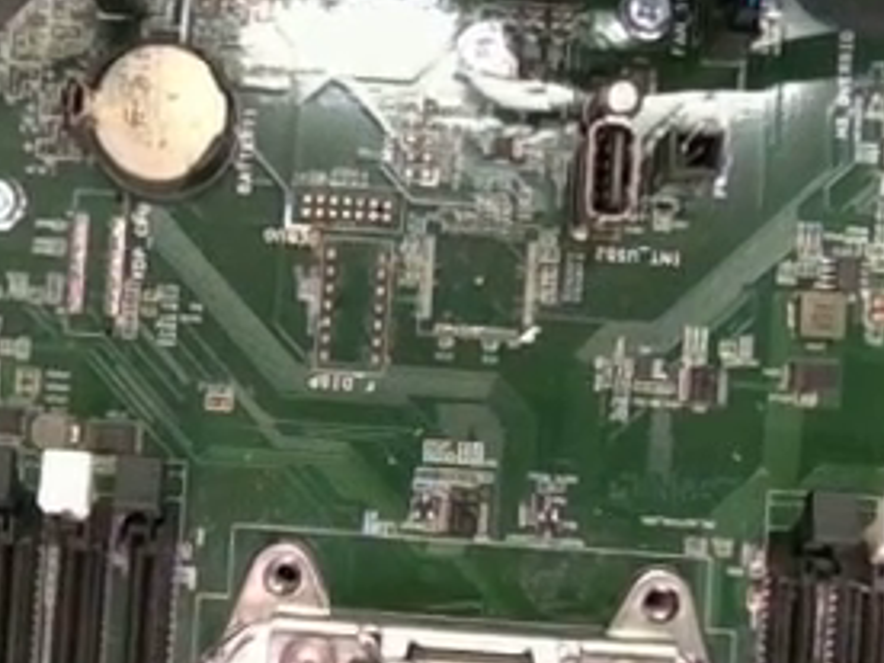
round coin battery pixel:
<155, 123>
